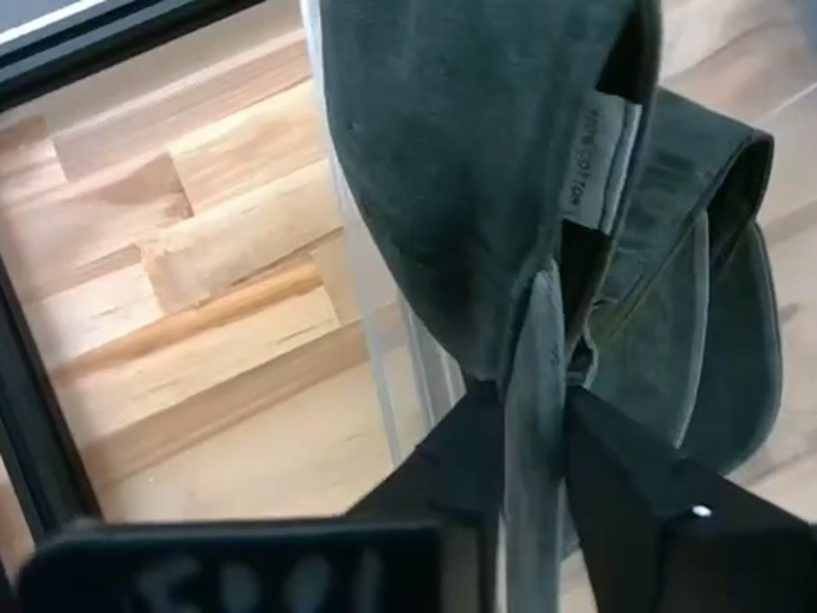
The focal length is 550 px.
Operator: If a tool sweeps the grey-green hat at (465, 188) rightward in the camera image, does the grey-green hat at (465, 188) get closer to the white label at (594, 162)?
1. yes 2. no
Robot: 1
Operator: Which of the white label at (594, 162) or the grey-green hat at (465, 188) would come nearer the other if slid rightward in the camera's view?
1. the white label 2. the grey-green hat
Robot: 2
